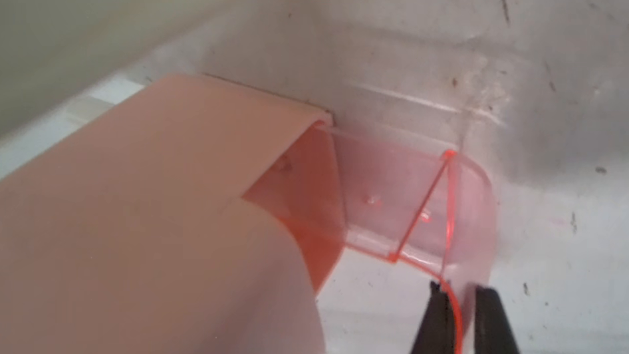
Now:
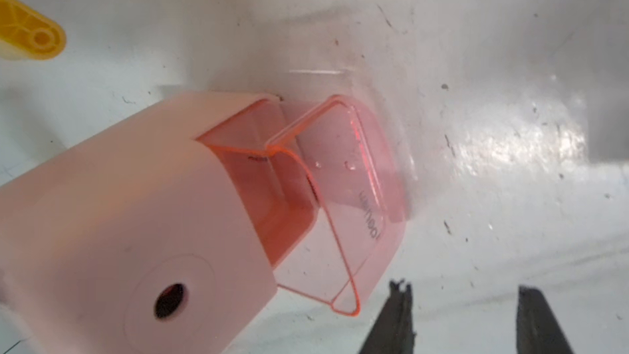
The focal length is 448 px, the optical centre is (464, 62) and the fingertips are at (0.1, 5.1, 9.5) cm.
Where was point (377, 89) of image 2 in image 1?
[496, 146]
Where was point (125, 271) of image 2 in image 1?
out of view
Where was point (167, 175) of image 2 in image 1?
[230, 270]
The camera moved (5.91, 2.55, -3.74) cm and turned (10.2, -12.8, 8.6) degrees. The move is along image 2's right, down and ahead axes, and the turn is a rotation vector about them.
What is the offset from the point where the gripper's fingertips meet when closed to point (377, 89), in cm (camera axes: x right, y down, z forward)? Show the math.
Same point in image 1: (496, 146)
Lens distortion: small
Without the rotation = (496, 146) rotated by (-10.2, 12.8, -8.6) degrees = (624, 224)
Parallax in x = 624 - 377 = 247 px
Pixels from centre = 624 - 464 = 160 px
Depth = (focal length · move right - pixels from centre · move ahead) / parallax = (448 · 5.91 - 160 · (-3.74)) / 247 = (2647.68 - (-598.4)) / 247 = 3246.08 / 247 = 13.1 cm
Right of the camera = (x - centre x) · depth / focal length = (377 - 464) · 13.1 / 448 = -2.5 cm
Down from the camera = (y - centre y) · depth / focal length = (89 - 62) · 13.1 / 448 = 0.8 cm
Offset = (right, down, depth) - fingertips = (-2.5, 0.8, 13.1) - (0.1, 5.1, 9.5) = (-2.6, -4.3, 3.6) cm
Between the fingers? no
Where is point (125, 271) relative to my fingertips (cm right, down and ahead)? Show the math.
Same point in image 1: out of view, so can't triangulate
Estimated depth ≈ 10.7 cm
Right of the camera ≈ -8.1 cm
Down from the camera ≈ 4.7 cm
Offset = (right, down, depth) - fingertips = (-8.1, 4.7, 10.7) - (0.1, 5.1, 9.5) = (-8.2, -0.4, 1.2) cm
Between the fingers? no
